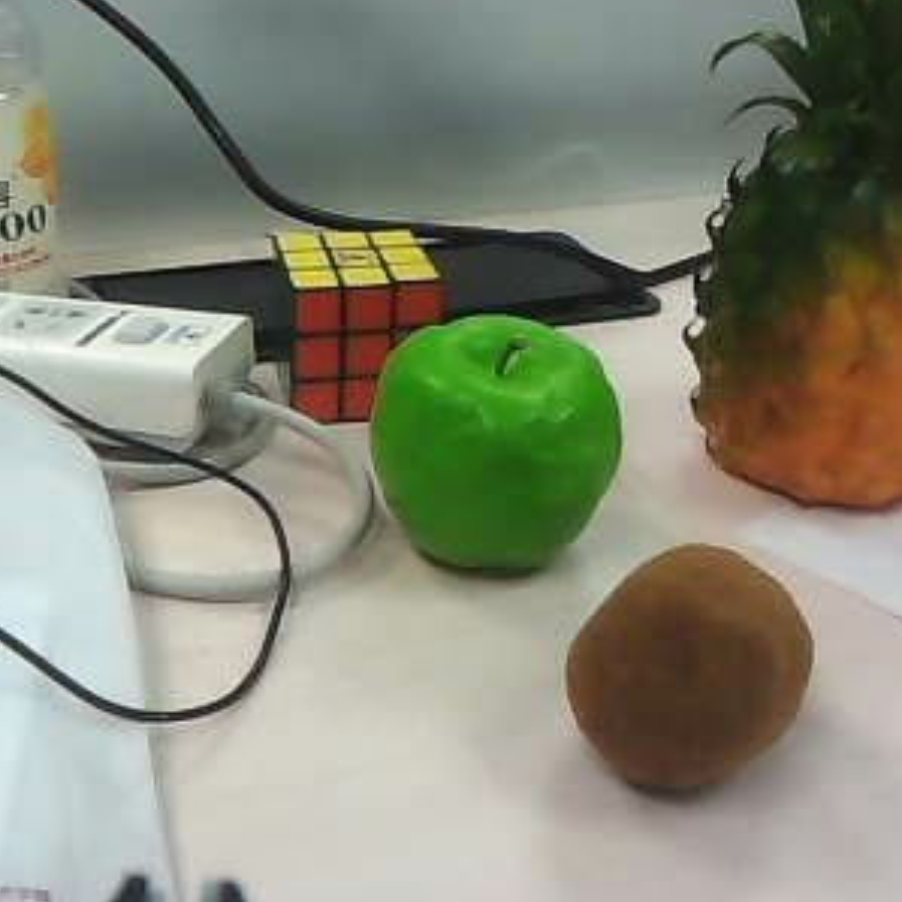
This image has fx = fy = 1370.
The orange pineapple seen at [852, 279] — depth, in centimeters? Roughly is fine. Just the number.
42
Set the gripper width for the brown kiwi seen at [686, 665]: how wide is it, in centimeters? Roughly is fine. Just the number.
6
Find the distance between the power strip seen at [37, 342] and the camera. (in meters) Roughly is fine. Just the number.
0.49
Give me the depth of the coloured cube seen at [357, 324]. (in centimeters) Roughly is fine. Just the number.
51
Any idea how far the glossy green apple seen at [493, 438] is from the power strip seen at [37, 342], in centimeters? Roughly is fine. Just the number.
18
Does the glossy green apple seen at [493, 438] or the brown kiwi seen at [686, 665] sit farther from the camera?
glossy green apple
